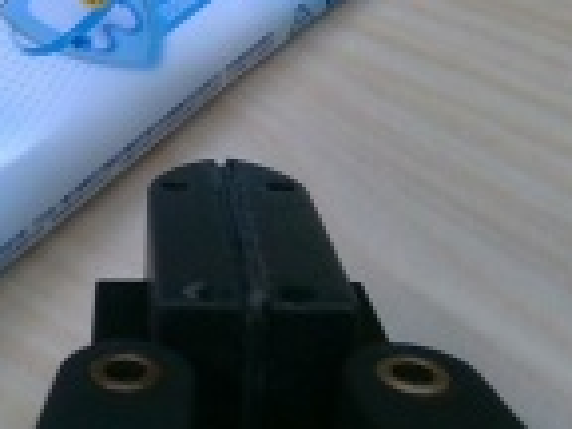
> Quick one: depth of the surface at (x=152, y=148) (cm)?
Its depth is about 17.3 centimetres.
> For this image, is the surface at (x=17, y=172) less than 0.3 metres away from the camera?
Yes
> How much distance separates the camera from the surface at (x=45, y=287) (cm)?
That's 15.8 centimetres.
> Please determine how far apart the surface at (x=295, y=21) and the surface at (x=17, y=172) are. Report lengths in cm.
I'd say 6.8 centimetres.
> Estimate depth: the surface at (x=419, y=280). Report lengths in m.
Close to 0.165 metres.
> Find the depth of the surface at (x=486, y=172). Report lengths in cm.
I'd estimate 17.6 centimetres.
